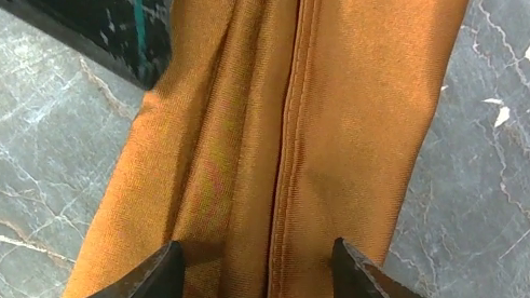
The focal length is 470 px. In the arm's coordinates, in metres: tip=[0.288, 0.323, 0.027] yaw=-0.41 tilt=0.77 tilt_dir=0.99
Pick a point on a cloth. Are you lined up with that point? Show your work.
Cloth: pixel (282, 123)
Where the gripper would land if lowered straight down: (255, 250)
Gap right in the picture ~ 0.008 m
Gap up in the picture ~ 0.041 m
Picture right, in the arm's axes = (cos(yaw), sin(yaw)) = (cos(-0.41), sin(-0.41)) = (0.917, -0.399)
Picture up, in the arm's axes = (-sin(yaw), cos(yaw)) = (0.399, 0.917)
Move = gap right * picture right + gap up * picture up = 0.008 * (0.917, -0.399) + 0.041 * (0.399, 0.917) = (0.024, 0.034) m
Target = tip + move = (0.288, 0.323) + (0.024, 0.034) = (0.312, 0.357) m
Distance to move = sqrt(0.024**2 + 0.034**2) = 0.042 m
Lined up (within 0.02 m)? 0.042 >= 0.02, so no
